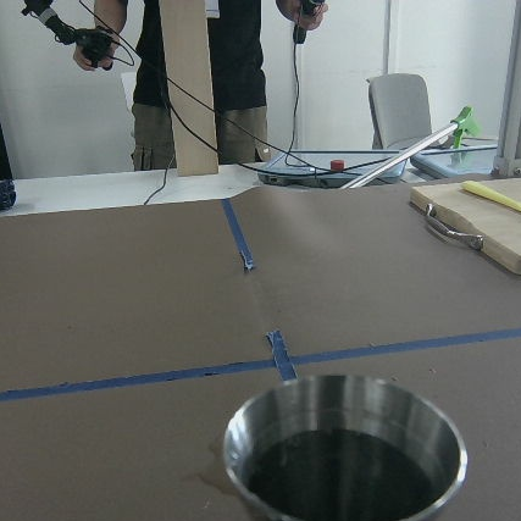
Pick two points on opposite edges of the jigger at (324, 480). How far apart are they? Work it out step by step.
True size ≈ 4.9 cm
Edges: (229, 480), (465, 480)
Apparent size = 465 - 229 = 236 px
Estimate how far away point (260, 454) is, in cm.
13.5
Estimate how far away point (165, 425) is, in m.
0.310
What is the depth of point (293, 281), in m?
0.478
